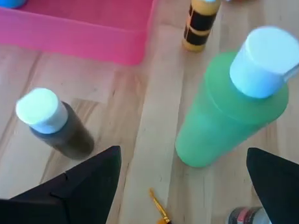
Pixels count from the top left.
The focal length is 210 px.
- Test item: indicate whether the dark brown bottle at (60, 127) is located left or right of the gripper.
= left
- What is the green bottle at (232, 111)'s position relative to the fingertips, in the tool frame (cm)?
= right by 2.4 / up by 2.2 / forward by 0.8
- Robot, how far forward along the gripper's axis is the dark brown bottle at (60, 127) from your fingertips (cm)? Leave out the unit.
= 4.4
